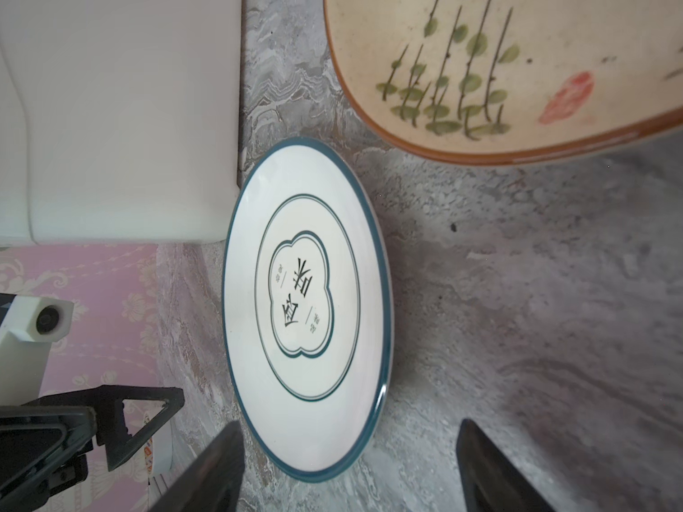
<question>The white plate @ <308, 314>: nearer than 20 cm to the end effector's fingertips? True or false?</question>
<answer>True</answer>
